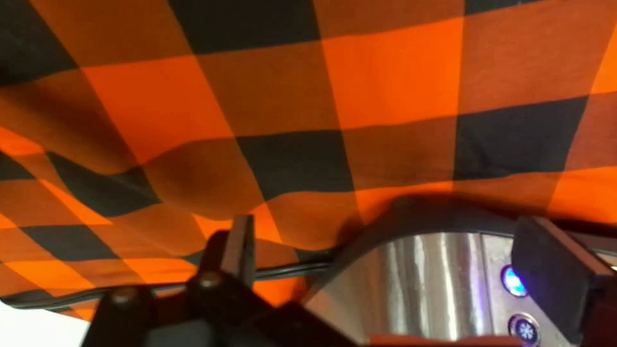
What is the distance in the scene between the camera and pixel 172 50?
144 millimetres

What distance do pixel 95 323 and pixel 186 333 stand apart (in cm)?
2.1

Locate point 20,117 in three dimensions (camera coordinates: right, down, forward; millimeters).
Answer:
(-96, -19, 155)

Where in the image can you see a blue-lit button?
(514, 281)

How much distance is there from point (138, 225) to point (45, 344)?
0.986 ft

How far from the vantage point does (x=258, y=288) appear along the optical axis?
0.896 ft

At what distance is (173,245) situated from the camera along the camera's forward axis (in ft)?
0.761

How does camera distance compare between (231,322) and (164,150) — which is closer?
(231,322)

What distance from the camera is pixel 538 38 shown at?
135 mm

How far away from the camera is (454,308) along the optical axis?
173mm

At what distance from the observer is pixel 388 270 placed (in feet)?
0.621

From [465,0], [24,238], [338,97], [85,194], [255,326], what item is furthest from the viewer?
[24,238]

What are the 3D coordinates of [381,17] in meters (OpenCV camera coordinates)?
(0.020, -0.043, 0.131)

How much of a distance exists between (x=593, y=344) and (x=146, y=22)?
0.440 feet

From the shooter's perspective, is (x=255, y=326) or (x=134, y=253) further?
(x=134, y=253)

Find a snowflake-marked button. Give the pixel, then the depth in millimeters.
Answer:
(524, 331), 165 millimeters

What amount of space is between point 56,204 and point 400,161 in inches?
6.39

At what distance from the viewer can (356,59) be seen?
143mm

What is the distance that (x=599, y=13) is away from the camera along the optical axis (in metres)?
0.128

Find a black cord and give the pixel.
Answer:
(289, 271)
